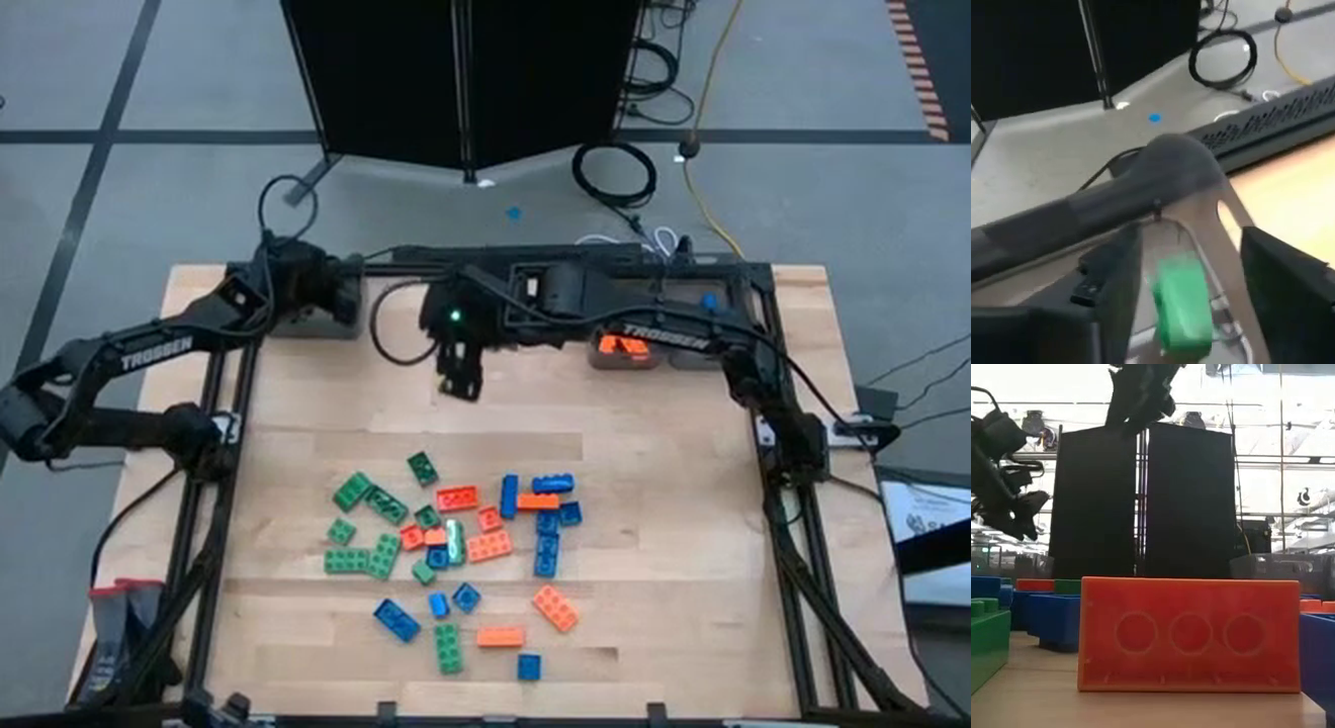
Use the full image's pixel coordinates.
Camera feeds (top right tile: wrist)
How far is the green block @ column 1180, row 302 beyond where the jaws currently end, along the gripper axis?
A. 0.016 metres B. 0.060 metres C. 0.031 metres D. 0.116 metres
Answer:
A.
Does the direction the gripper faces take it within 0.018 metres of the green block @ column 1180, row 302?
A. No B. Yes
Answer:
A.
